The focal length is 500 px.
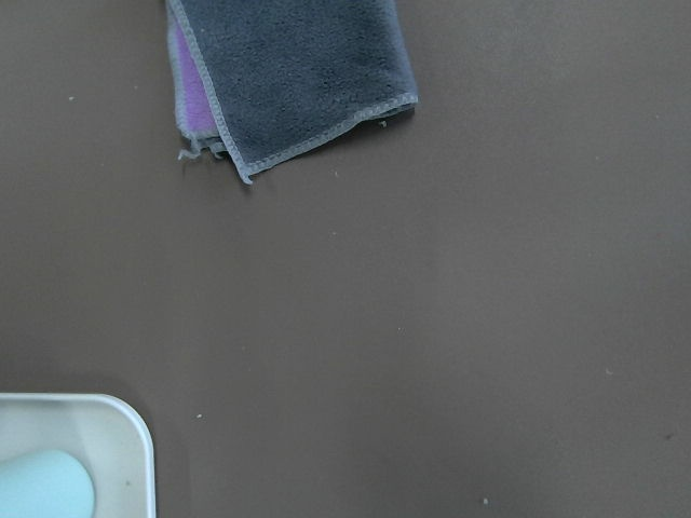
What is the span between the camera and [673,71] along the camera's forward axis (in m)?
0.251

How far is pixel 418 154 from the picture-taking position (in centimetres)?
27.0

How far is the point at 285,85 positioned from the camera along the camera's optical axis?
27.0 cm

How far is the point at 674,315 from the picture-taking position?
253mm

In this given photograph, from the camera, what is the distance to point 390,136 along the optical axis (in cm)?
27.2

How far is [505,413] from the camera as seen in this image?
266 millimetres

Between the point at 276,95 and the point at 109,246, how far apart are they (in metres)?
0.134

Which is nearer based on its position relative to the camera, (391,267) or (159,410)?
(391,267)

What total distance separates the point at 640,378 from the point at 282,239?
7.97 inches

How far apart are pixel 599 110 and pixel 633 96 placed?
0.017m

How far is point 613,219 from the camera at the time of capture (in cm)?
25.6

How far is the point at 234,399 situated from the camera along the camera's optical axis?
287 millimetres

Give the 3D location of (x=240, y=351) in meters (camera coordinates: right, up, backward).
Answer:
(-0.061, -0.054, -0.286)

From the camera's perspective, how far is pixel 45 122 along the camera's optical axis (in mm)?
301

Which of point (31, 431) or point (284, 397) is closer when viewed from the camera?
point (284, 397)

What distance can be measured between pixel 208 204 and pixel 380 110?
0.364 ft

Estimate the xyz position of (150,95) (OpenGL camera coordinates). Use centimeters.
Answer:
(-11.4, 9.5, -29.1)

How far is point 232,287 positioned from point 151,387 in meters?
0.078

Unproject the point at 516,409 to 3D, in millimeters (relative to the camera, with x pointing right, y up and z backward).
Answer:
(90, -81, -265)

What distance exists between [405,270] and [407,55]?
114mm
